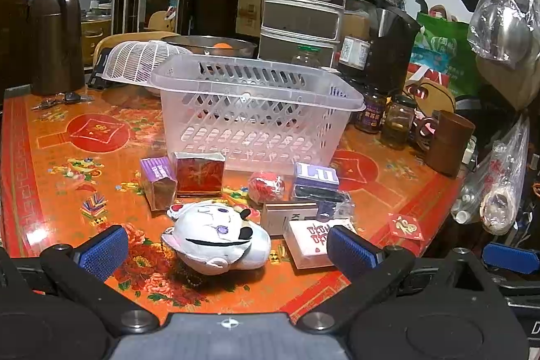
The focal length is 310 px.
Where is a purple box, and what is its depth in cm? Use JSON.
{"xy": [156, 181], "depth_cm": 31.8}
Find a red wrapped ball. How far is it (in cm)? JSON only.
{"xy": [266, 187], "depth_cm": 35.7}
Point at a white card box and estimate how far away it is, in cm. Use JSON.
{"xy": [313, 236], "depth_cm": 28.3}
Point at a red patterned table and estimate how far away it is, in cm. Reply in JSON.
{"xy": [62, 162], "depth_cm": 41.0}
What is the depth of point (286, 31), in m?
0.783
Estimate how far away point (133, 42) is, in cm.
61.4
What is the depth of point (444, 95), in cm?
88.6
